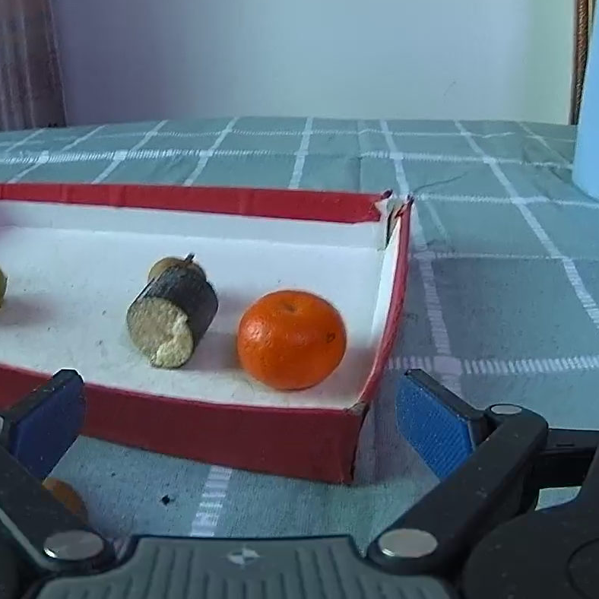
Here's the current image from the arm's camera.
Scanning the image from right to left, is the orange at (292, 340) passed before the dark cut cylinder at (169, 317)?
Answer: Yes
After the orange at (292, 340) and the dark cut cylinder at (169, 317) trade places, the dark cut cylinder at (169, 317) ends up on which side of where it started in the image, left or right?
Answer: Right
